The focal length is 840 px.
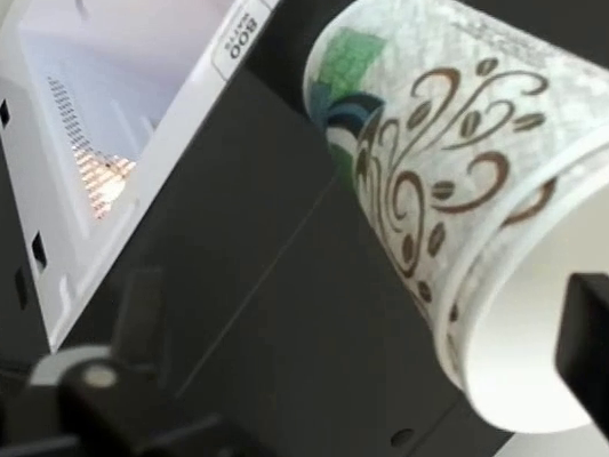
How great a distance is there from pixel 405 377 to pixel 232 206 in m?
0.151

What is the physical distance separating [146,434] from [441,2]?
0.651 ft

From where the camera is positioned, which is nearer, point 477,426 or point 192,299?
point 192,299

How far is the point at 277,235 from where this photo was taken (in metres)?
0.321

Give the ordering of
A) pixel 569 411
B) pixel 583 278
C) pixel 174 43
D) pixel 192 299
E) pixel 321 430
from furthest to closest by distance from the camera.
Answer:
pixel 174 43
pixel 321 430
pixel 192 299
pixel 569 411
pixel 583 278

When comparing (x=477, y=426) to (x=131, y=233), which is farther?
(x=477, y=426)

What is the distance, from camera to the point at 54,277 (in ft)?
1.105

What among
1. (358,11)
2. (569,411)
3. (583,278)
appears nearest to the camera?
(583,278)

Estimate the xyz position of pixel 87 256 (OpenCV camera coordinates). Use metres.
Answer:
(-0.085, 0.011, 0.319)

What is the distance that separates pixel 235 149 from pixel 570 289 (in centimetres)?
14.8

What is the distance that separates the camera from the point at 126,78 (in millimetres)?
510

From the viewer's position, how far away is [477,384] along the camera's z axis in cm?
19.7

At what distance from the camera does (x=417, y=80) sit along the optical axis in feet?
0.751

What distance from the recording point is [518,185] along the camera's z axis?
18.8 cm

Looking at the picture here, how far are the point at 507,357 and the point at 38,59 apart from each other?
34.6 centimetres

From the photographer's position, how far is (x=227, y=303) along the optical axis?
0.331m

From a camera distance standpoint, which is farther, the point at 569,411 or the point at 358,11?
the point at 358,11

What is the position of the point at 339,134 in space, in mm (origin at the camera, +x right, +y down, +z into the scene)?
(10, -28, 252)

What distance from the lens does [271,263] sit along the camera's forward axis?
0.328 metres

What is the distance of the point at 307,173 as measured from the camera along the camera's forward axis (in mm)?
309

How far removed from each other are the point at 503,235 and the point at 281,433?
0.236 metres

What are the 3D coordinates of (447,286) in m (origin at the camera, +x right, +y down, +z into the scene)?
(0.032, 0.013, 0.196)

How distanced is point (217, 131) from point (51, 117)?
0.157 meters
